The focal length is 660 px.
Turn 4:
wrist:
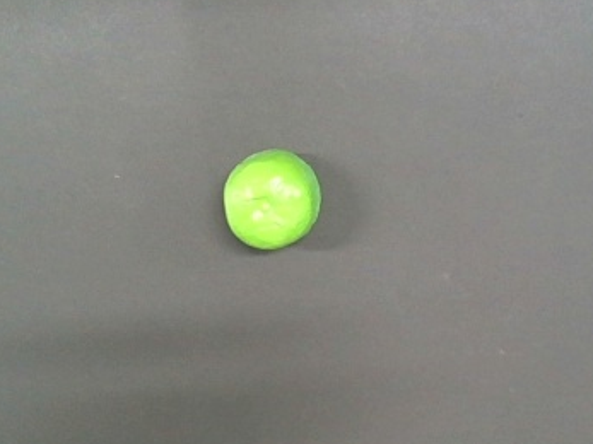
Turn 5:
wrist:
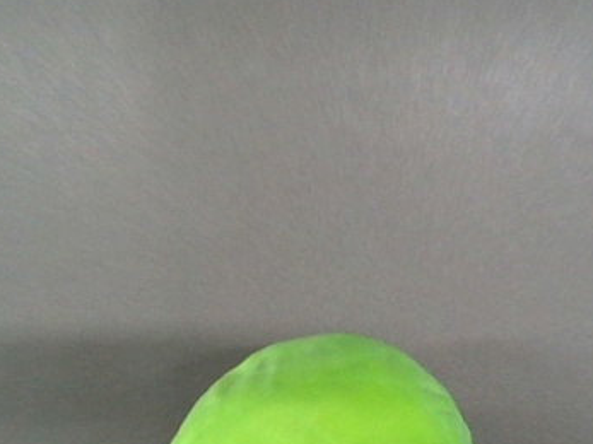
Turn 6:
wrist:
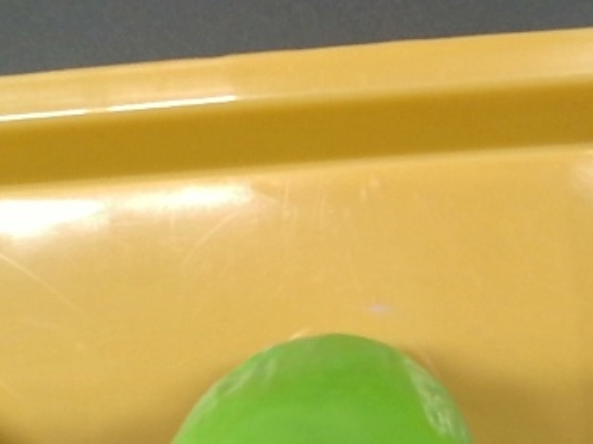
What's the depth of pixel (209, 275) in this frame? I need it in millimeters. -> Pixel (209, 275) lies at roughly 195 millimetres from the camera.
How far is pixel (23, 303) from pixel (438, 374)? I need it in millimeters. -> In the real scene, pixel (23, 303) and pixel (438, 374) are separated by 124 millimetres, point to point.
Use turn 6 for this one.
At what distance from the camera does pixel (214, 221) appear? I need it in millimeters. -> Along the camera's viewing axis, pixel (214, 221) is 197 millimetres out.
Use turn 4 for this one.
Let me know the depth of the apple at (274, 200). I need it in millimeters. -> In camera coordinates, the apple at (274, 200) has a depth of 497 millimetres.
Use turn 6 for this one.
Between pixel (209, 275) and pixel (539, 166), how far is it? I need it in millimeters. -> The distance of pixel (539, 166) from pixel (209, 275) is about 101 millimetres.
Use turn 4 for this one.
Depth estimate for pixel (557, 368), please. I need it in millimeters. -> Along the camera's viewing axis, pixel (557, 368) is 564 millimetres out.
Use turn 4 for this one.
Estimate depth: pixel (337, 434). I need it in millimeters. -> Relative to the camera, pixel (337, 434) sits at a depth of 591 millimetres.
